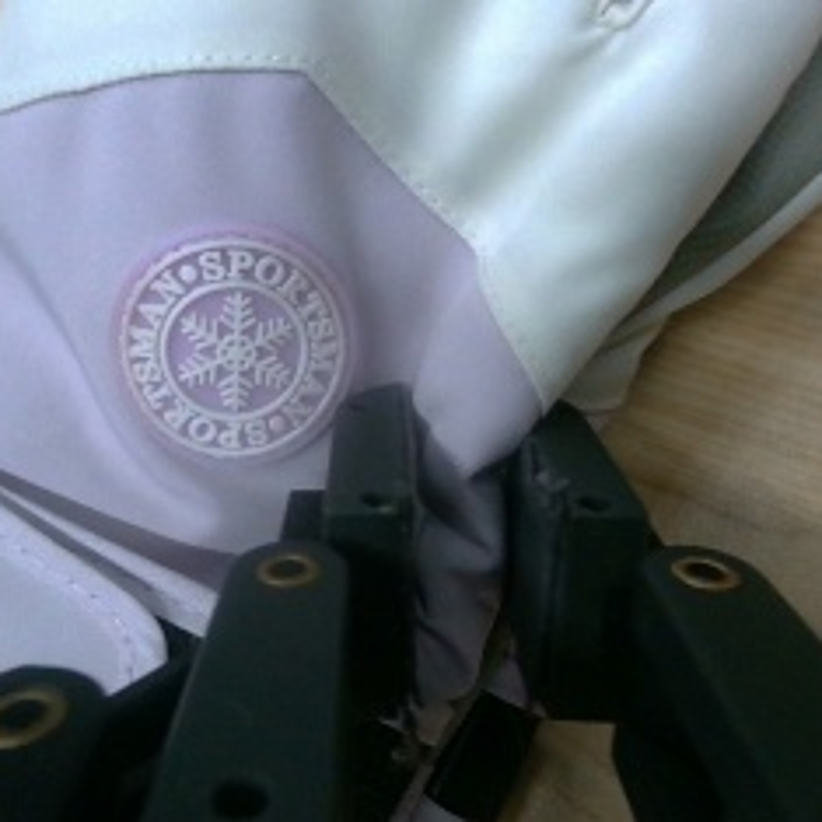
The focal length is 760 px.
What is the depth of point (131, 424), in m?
0.10
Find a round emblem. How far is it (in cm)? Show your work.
Location: (236, 355)
Endpoints: (120, 346), (348, 346)
Apparent size = 348 - 120 = 228 px
True size ≈ 2.9 cm
Distance = focal length × true size / apparent size = 760 × 2.9 / 228 = 9.7 cm
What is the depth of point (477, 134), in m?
0.09
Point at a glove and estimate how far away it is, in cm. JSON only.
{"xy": [292, 201], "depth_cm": 9.2}
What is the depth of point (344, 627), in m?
0.06
